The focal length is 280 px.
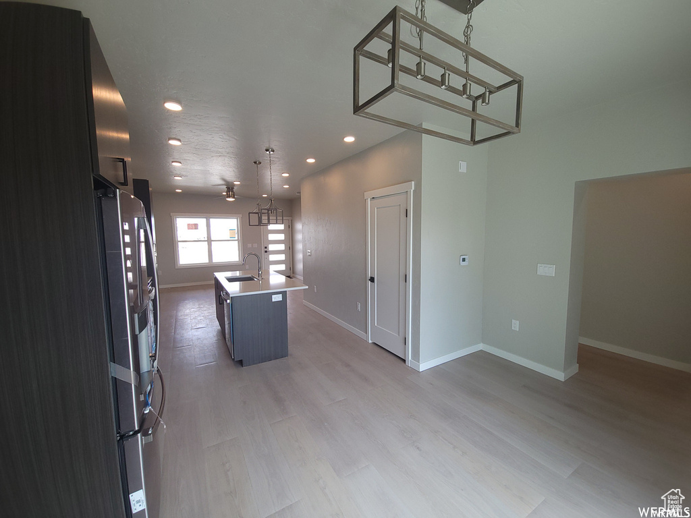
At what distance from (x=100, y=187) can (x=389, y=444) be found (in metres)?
2.31

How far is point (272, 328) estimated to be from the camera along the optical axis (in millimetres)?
3434

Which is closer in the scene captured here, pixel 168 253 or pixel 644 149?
pixel 644 149

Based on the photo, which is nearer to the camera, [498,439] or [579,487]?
[579,487]

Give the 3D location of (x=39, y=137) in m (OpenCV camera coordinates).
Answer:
(-1.10, -0.44, 1.00)

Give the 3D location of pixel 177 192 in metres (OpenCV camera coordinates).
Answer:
(-4.58, -1.82, 7.60)

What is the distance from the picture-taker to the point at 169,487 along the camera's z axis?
1693 mm

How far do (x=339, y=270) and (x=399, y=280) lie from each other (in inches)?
56.7

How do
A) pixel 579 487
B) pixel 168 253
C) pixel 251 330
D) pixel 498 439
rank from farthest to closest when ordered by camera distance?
pixel 168 253
pixel 251 330
pixel 498 439
pixel 579 487

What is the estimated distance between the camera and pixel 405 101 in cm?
241

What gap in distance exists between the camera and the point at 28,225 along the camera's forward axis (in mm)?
1013

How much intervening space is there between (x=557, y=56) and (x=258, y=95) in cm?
214

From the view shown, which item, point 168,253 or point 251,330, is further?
point 168,253

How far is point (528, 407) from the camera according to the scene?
96.7 inches

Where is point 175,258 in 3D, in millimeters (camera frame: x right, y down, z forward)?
(-4788, -9, 7816)

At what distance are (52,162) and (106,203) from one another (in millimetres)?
198

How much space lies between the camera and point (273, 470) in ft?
6.00

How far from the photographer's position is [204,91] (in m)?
2.21

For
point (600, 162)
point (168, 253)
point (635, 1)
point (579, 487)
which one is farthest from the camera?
point (168, 253)

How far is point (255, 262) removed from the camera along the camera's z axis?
28.4ft

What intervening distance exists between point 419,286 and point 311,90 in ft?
7.02

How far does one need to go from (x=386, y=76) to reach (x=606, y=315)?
4.07 m

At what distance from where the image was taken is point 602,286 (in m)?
3.67
